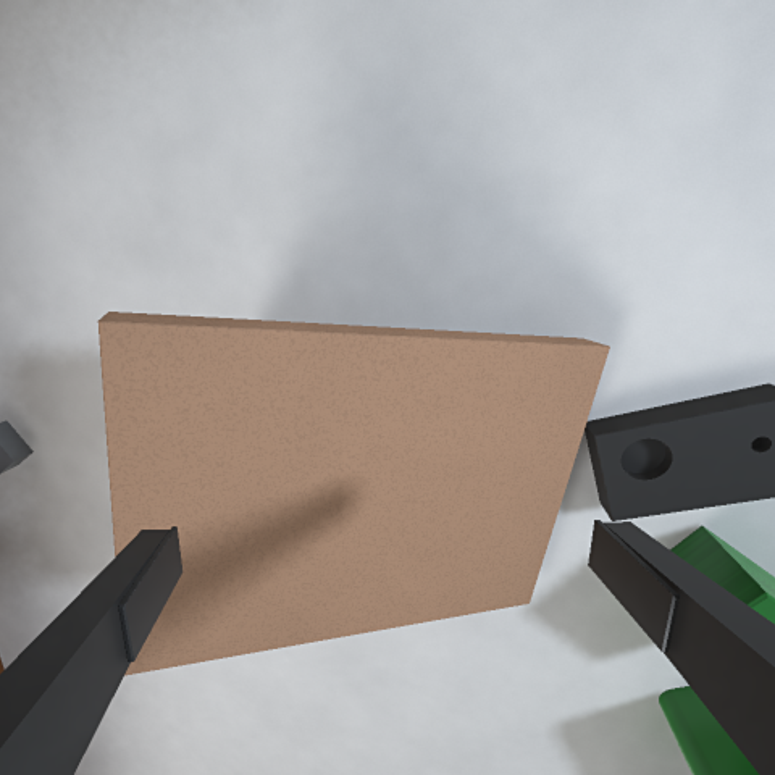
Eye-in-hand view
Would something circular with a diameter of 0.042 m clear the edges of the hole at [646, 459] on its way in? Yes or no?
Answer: no
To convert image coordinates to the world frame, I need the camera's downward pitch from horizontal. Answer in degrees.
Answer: 72°
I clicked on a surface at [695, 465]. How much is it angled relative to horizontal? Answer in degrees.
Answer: 0°
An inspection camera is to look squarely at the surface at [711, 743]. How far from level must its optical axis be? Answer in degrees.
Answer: 0°
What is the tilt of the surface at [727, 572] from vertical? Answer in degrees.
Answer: 0°
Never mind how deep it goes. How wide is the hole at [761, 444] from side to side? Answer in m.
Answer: 0.008 m
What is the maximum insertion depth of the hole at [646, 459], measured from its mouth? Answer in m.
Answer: 0.007 m
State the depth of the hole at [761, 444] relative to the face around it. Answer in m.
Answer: 0.007 m
